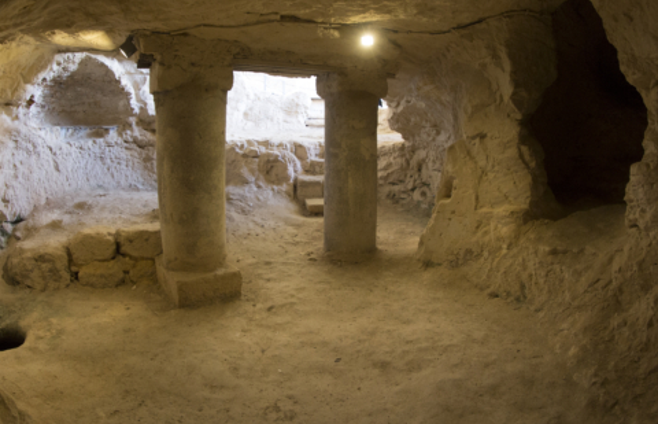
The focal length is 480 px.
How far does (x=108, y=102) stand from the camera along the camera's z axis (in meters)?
8.00

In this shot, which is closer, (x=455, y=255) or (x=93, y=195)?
(x=455, y=255)

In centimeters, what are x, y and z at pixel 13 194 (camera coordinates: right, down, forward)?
(-440, -25, 638)

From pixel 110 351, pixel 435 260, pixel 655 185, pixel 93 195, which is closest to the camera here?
pixel 655 185

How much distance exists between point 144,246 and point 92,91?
143 inches

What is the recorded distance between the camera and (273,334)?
4.39m

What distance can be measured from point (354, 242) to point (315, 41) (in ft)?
8.48

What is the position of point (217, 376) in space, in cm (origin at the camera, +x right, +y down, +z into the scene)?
(-86, 124, 369)

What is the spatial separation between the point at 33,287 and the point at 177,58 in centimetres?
312

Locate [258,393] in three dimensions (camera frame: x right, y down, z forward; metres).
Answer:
(-0.51, 1.28, 3.50)

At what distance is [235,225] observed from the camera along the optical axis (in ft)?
25.4

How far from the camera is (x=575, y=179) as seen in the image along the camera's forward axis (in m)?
5.71

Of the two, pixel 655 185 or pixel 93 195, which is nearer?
pixel 655 185

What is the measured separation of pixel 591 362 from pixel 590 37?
380 cm

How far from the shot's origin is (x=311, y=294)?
528cm

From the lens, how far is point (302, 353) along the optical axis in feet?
13.3

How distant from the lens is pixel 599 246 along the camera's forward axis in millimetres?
4190

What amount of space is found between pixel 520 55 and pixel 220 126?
3.14 meters

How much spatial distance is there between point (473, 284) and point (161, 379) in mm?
3227

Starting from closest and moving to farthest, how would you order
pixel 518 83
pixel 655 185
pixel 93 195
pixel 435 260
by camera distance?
1. pixel 655 185
2. pixel 518 83
3. pixel 435 260
4. pixel 93 195

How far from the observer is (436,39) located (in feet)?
16.7

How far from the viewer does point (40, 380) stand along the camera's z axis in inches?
135

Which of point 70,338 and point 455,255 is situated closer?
point 70,338
